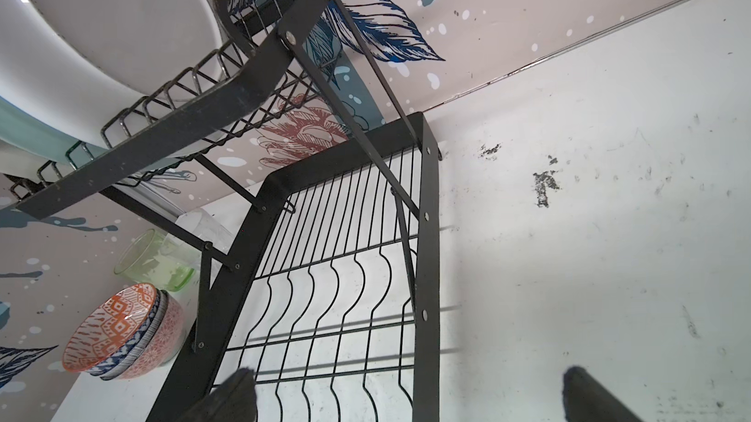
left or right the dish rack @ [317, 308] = left
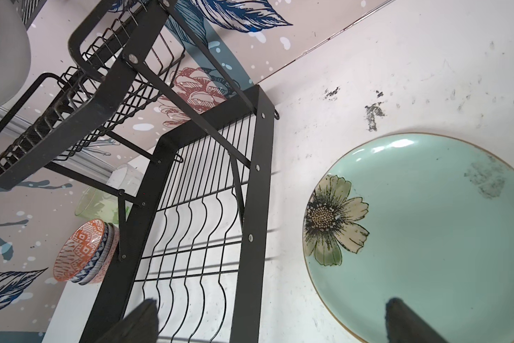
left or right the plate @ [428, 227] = right
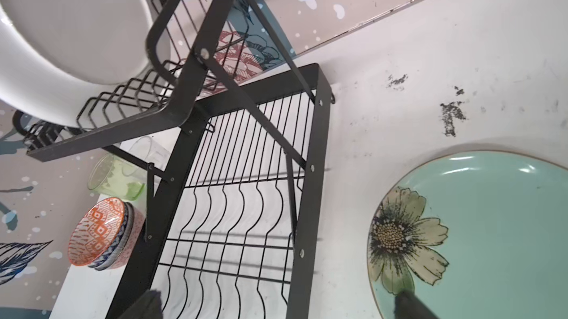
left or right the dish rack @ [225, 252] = left
